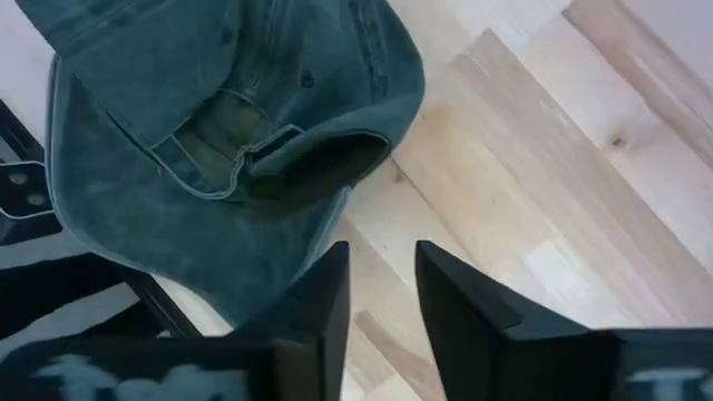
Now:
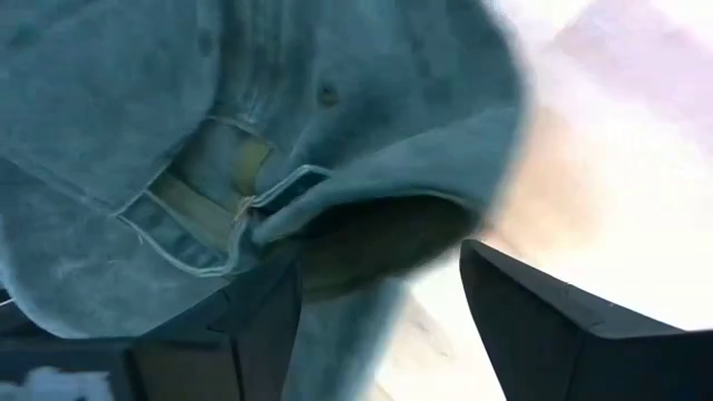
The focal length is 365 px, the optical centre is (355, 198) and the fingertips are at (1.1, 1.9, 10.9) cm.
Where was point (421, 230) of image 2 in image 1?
[357, 158]
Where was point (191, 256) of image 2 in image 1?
[199, 186]
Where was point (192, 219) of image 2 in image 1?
[198, 161]
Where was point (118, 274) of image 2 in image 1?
[134, 198]
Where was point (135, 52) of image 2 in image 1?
[182, 37]
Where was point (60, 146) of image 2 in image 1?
[128, 93]
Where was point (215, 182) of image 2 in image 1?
[217, 136]
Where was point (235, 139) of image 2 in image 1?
[236, 106]
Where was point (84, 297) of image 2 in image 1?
[104, 213]
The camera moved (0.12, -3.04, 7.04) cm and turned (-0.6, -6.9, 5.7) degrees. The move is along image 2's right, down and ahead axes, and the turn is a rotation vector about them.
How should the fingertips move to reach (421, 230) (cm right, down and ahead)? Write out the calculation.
Match in image 1: (357, 158)
Lens distortion: small
With the camera's turn undone = (357, 158) rotated by (0.6, 6.9, -5.7) degrees = (397, 152)
Parallax in y = 152 − 230 = -78 px
Pixels from centre = 152 − 198 = -46 px
Depth = (focal length × move down − pixels from centre × move ahead) / parallax = (365 × (-3.04) − (-46) × 7.04) / (-78) = (-1109.6 − (-323.84)) / (-78) = -785.76 / (-78) = 10.1 cm
Right of the camera = (x − centre x) × depth / focal length = (421 − 355) × 10.1 / 365 = 1.8 cm
Down from the camera = (y − centre y) × depth / focal length = (230 − 198) × 10.1 / 365 = 0.9 cm
Offset = (right, down, depth) − fingertips = (1.8, 0.9, 10.1) − (1.1, 1.9, 10.9) = (0.7, -1.0, -0.8) cm
If I closed now, would that point be between the fingertips? maybe
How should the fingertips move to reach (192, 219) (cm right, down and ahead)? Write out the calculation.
Match in image 1: (198, 161)
Lens distortion: small
With the camera's turn undone = (198, 161) rotated by (0.6, 6.9, -5.7) degrees = (245, 172)
Parallax in x = 245 − 192 = 53 px
Pixels from centre = 245 − 355 = -110 px
Depth = (focal length × move right − pixels from centre × move ahead) / parallax = (365 × 0.12 − (-110) × 7.04) / 53 = (43.8 − (-774.4)) / 53 = 818.2 / 53 = 15.4 cm
Right of the camera = (x − centre x) × depth / focal length = (192 − 355) × 15.4 / 365 = -6.9 cm
Down from the camera = (y − centre y) × depth / focal length = (219 − 198) × 15.4 / 365 = 0.9 cm
Offset = (right, down, depth) − fingertips = (-6.9, 0.9, 15.4) − (1.1, 1.9, 10.9) = (-8.0, -1.0, 4.5) cm
If I closed now, would that point be between the fingertips? no
